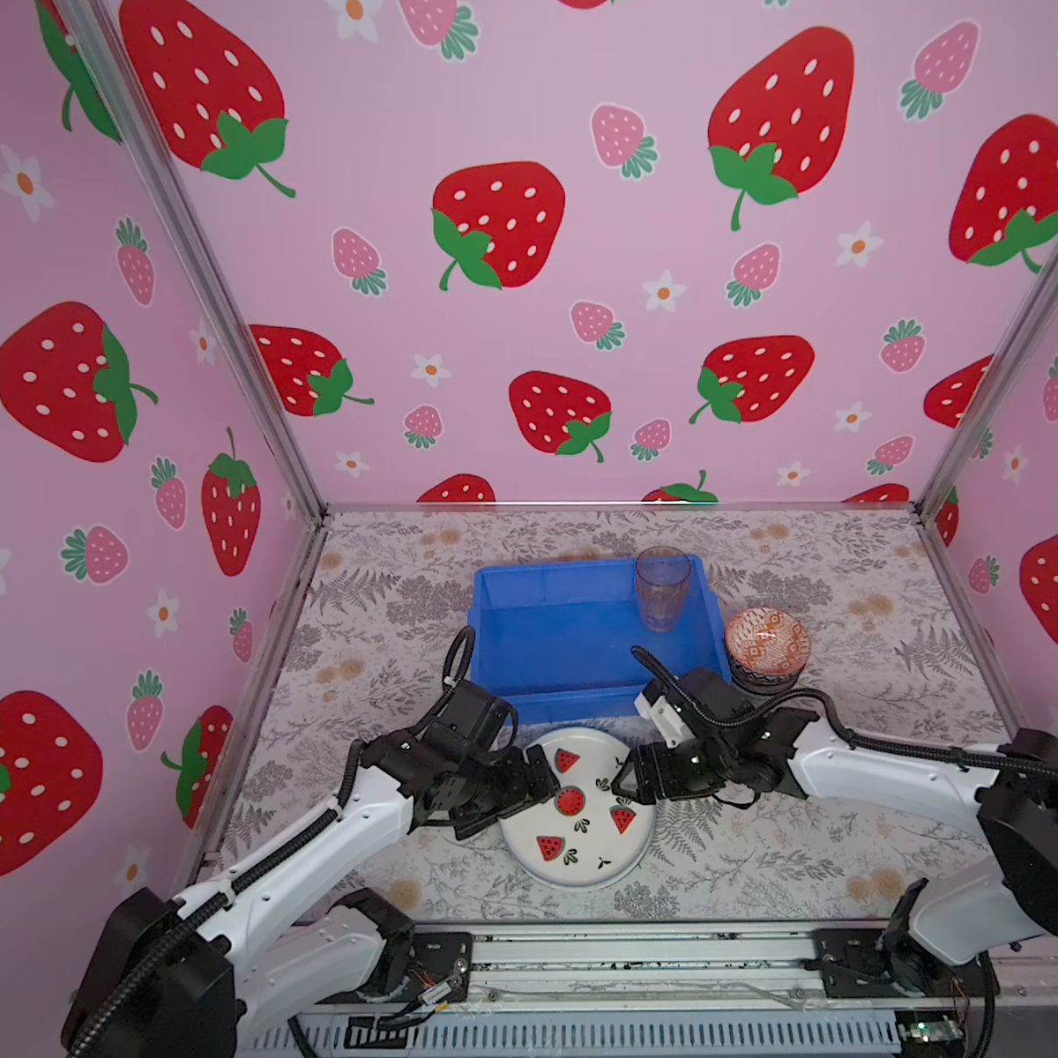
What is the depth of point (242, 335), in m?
0.97
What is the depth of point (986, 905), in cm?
54.4
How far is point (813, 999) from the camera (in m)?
0.73
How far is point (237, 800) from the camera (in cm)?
89.4
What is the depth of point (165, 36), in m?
0.72
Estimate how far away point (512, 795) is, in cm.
72.8
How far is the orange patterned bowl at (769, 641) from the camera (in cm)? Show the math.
Edges: (726, 641), (812, 641)
Physical size: about 11.9 cm
Size in pixels = 812 - 726 = 86 px
Focal length: about 640 px
Distance = focal length * physical size / size in pixels = 640 * 11.9 / 86 = 88.6 cm
